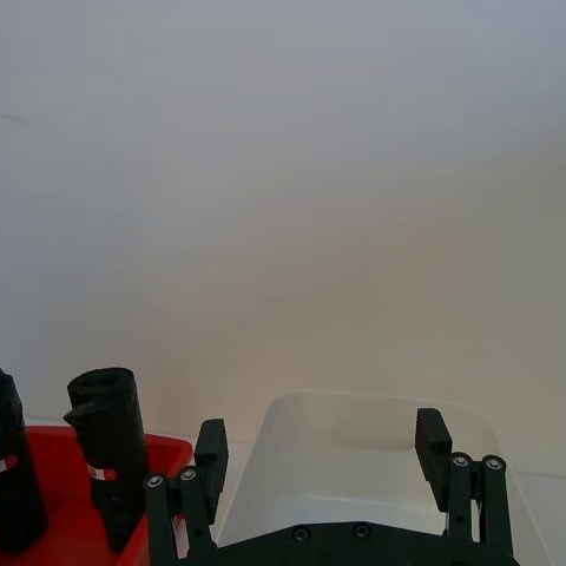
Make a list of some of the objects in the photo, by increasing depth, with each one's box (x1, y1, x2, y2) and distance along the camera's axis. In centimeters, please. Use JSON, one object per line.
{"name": "black plastic bag roll", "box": [64, 368, 149, 553], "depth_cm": 33.8}
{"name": "white plastic bin", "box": [218, 391, 552, 566], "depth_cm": 44.4}

